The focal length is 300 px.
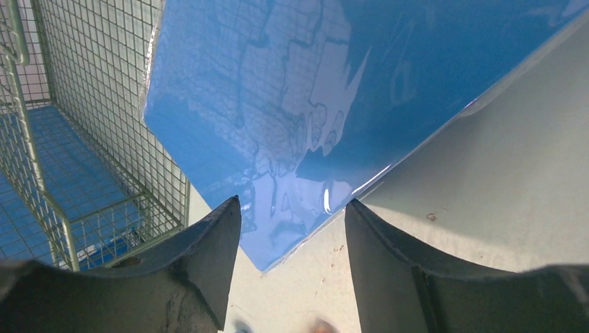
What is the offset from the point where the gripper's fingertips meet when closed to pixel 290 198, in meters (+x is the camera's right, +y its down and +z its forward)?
(-0.002, 0.002, 0.024)

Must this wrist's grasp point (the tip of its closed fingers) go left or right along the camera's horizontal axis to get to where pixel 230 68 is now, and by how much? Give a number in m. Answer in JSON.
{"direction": "left", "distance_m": 0.036}

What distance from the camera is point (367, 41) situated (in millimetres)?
116

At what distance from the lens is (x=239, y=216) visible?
138mm

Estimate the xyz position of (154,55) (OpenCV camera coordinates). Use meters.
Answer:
(-0.105, -0.082, 0.219)

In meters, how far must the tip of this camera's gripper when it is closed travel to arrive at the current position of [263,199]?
0.044

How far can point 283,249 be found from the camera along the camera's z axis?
0.637 feet

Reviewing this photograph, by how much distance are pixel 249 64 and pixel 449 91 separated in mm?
99

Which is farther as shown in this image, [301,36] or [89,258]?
[89,258]

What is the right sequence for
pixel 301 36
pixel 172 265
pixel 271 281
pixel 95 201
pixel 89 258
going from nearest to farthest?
1. pixel 172 265
2. pixel 301 36
3. pixel 271 281
4. pixel 89 258
5. pixel 95 201

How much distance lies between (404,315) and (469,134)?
0.076 m

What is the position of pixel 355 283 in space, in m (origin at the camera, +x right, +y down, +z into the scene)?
(0.024, 0.048, 0.124)

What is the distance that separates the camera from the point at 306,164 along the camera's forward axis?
0.158m

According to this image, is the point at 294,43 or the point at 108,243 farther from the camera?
the point at 108,243

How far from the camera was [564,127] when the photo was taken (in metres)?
0.095

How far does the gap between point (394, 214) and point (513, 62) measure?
3.03 inches

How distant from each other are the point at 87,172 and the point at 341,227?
322mm

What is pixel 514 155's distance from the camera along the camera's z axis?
0.346ft

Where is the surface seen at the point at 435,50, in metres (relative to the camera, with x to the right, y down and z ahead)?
(0.048, -0.040, 0.104)

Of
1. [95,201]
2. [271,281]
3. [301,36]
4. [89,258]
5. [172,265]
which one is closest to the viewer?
[172,265]

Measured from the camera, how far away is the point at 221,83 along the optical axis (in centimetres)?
17.8

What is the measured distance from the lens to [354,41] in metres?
0.119

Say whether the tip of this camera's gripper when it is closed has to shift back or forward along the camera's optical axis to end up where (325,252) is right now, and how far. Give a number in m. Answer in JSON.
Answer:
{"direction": "forward", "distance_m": 0.029}

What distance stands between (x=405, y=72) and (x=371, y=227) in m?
0.059

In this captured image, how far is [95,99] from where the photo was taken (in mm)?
317

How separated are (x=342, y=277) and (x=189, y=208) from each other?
15.5cm

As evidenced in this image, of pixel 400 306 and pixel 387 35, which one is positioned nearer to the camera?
pixel 400 306
